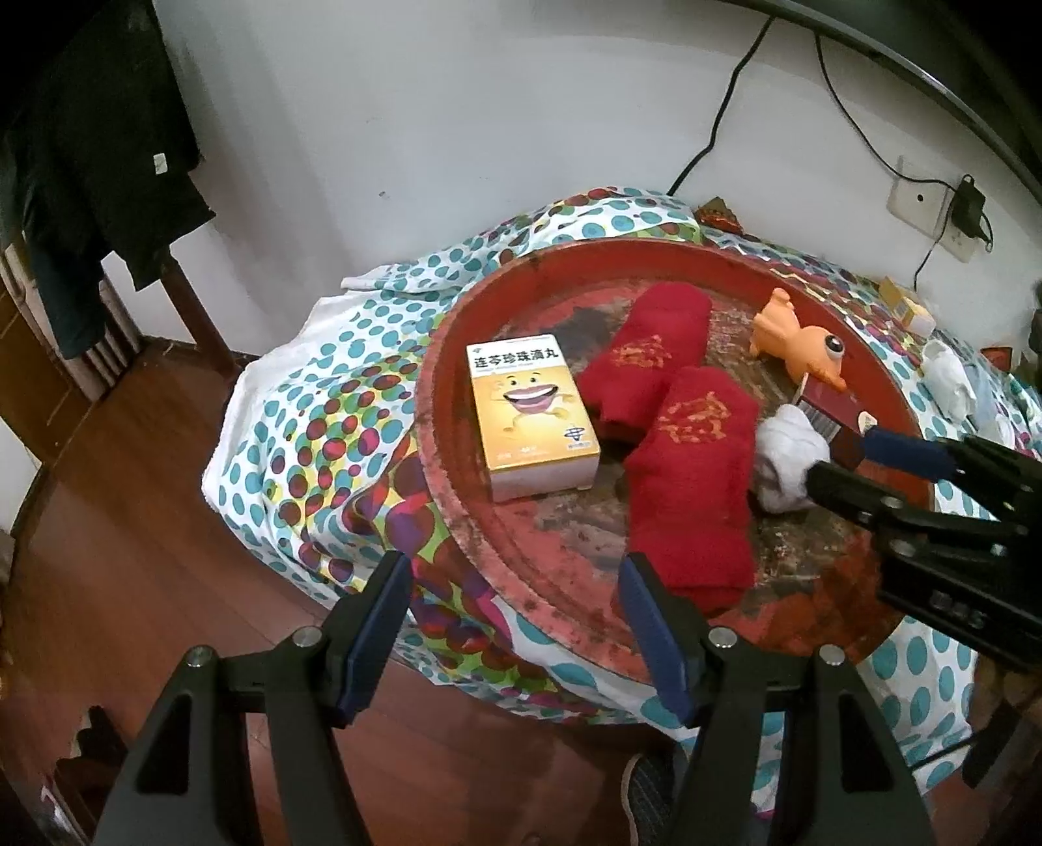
- Moving the orange toy animal which way, right or left, would make it less off-centre in the picture?
- left
- Starting from the centre of the picture, which direction leads toward the orange toy animal, left or right?
- right
